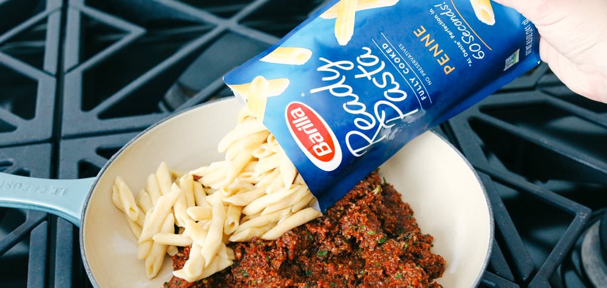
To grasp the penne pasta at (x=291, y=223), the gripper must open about 0.8 cm.
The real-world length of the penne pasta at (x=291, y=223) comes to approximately 4.3 cm.
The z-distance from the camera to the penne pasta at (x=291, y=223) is 47.0 cm.
